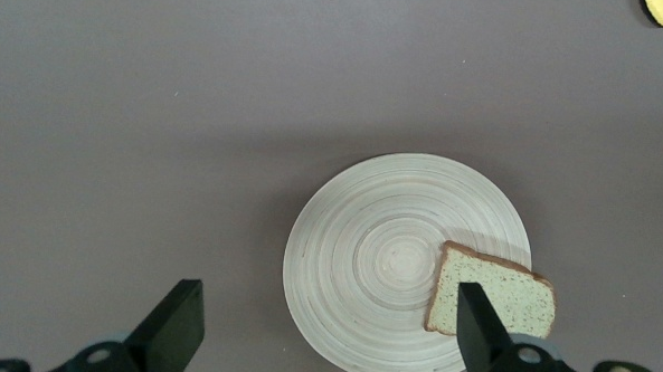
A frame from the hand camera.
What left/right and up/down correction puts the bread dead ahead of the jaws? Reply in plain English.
200 mm right and 167 mm down in the gripper's own frame.

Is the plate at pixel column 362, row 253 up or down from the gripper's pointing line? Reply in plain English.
In gripper coordinates, the vertical direction toward the plate at pixel column 362, row 253 is down.

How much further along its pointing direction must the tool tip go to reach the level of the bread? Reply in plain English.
331 mm along the approach axis.

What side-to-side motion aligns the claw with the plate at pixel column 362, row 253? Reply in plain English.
Looks like 13 mm right.

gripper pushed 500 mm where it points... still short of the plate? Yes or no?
No.

